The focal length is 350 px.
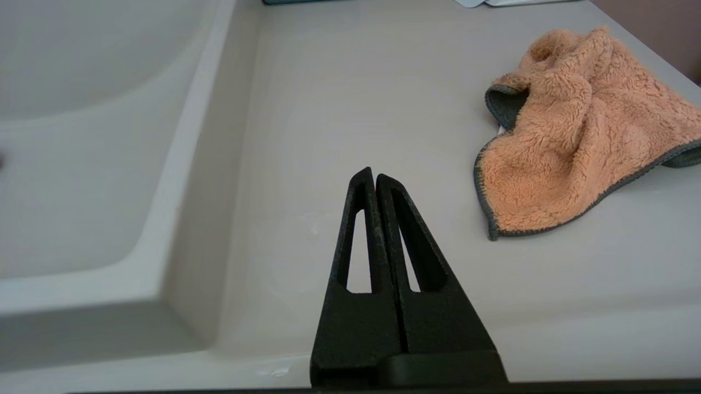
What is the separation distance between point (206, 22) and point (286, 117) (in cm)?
13.6

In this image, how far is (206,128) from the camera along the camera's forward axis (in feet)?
0.671

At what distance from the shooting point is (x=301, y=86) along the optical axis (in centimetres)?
31.1

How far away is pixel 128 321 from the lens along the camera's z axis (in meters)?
0.158

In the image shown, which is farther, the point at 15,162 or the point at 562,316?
the point at 15,162

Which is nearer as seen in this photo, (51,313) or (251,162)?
(51,313)

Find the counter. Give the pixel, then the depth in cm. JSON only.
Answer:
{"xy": [356, 98], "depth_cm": 29.4}

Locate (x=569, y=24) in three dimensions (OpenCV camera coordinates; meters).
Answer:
(0.208, -0.167, 0.335)

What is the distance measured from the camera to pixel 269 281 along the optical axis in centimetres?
20.9

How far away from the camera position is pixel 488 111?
0.273 m

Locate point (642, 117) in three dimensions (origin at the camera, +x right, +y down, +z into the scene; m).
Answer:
(0.182, -0.051, 0.218)

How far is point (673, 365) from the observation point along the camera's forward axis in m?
0.160

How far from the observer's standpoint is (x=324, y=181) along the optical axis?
24.7 cm

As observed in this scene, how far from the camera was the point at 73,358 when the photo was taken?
18.4 centimetres

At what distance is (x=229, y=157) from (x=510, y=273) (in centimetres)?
19.1

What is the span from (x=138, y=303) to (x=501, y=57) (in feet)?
1.059

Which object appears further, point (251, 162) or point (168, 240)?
point (251, 162)

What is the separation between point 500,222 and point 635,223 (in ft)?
0.272
